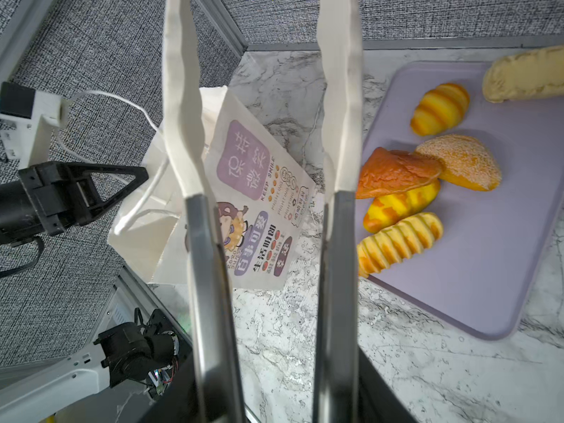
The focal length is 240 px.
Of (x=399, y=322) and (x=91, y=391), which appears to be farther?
(x=91, y=391)

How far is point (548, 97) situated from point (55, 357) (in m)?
1.183

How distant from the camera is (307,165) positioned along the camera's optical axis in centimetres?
50.8

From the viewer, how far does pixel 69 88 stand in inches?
19.89

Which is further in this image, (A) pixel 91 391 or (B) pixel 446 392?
(A) pixel 91 391

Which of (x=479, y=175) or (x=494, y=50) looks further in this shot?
(x=494, y=50)

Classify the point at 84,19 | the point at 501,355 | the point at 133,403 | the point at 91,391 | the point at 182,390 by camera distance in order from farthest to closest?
the point at 133,403 → the point at 84,19 → the point at 91,391 → the point at 501,355 → the point at 182,390

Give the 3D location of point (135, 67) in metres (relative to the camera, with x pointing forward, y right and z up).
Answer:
(0.586, -0.373, 0.345)

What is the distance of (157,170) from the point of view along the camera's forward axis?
308mm

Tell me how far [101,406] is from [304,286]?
0.603 metres

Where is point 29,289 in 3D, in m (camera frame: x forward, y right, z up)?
(0.561, -0.602, -0.174)

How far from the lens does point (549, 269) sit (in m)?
0.301

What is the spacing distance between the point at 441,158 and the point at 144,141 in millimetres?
705

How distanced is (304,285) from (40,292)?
0.653m

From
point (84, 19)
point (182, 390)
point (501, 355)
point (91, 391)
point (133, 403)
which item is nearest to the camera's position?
point (182, 390)

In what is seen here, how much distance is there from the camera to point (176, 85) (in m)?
0.075

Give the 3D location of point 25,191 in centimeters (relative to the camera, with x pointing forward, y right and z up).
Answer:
(23.3, -25.8, 1.9)

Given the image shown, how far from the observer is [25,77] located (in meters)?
0.451

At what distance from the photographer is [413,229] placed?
12.77 inches

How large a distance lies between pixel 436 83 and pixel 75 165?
558 millimetres

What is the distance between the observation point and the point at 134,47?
1.875ft

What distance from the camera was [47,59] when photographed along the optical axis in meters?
0.465

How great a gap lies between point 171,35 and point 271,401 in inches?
19.41
